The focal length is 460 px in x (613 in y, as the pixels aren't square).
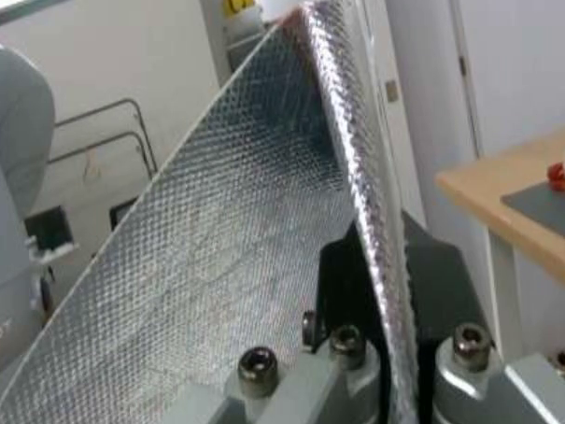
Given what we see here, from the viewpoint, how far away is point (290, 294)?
0.172m

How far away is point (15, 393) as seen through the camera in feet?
0.521

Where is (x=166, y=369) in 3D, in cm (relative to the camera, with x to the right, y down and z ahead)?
(-4.1, 4.2, 16.8)

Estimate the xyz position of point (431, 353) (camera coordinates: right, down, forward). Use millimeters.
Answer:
(32, 23, 94)

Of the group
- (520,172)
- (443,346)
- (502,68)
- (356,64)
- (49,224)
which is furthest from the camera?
(49,224)

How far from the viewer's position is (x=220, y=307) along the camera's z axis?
0.172 m

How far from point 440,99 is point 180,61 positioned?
2040 mm

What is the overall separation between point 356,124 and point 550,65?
4.371ft

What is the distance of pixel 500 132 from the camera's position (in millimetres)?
1223

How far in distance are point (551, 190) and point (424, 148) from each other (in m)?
0.694

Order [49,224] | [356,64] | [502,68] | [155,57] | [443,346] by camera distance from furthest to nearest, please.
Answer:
[155,57]
[49,224]
[502,68]
[356,64]
[443,346]

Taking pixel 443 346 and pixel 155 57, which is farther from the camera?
pixel 155 57

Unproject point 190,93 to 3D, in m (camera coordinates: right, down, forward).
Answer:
(-0.566, -0.549, 2.917)

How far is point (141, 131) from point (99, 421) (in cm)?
292.2

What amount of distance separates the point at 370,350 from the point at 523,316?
1.412 metres

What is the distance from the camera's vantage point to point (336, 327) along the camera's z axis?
9.8 cm

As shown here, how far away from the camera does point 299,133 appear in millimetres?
162

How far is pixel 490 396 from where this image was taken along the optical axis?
0.080 meters

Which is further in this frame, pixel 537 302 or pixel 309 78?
pixel 537 302

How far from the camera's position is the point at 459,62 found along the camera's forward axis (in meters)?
1.202

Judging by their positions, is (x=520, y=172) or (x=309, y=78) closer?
(x=309, y=78)

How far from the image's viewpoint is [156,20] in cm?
289.3

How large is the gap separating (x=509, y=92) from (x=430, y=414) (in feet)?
4.254
